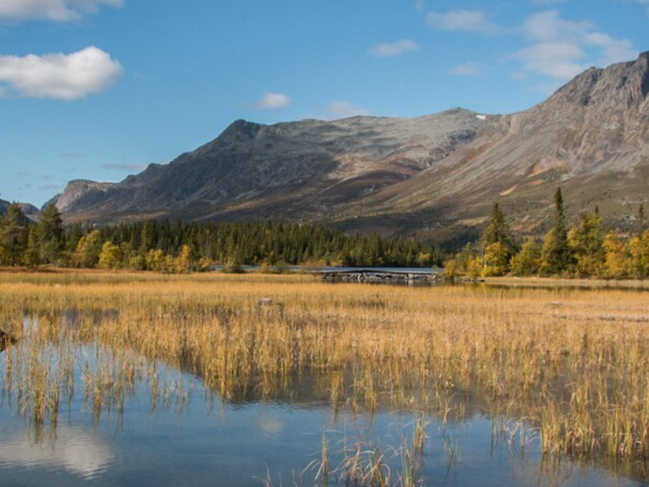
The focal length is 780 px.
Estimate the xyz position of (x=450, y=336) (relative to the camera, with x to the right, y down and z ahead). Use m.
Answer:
(4.57, 3.40, 29.25)

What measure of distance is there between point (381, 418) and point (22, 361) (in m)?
10.7

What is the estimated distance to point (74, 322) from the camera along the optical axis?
33.9 metres

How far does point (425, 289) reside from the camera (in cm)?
7021

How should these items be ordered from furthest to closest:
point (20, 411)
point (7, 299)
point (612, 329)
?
point (7, 299) > point (612, 329) > point (20, 411)

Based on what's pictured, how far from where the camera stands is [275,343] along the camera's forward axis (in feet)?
87.2

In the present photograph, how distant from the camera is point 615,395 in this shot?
1950cm

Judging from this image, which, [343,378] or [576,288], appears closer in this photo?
[343,378]

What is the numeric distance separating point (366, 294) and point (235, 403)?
1630 inches

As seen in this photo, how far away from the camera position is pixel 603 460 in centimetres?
1452

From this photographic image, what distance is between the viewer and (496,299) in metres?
54.7

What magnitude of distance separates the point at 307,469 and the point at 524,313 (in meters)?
30.4

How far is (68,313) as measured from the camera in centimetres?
3891

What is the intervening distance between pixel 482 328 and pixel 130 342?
44.1 feet

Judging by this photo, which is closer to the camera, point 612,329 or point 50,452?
point 50,452

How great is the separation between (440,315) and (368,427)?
22580 mm

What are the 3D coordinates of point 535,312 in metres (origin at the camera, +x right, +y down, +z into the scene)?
(11.31, 3.72, 43.64)

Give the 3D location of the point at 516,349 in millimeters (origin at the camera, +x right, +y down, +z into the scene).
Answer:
(6400, 3574, 27103)

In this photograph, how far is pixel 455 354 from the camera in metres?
24.9

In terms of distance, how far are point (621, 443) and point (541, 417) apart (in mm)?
2364

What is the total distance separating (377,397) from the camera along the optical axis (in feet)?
62.7

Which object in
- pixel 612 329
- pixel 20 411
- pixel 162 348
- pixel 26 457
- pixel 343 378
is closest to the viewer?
pixel 26 457

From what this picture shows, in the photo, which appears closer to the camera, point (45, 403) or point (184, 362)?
point (45, 403)
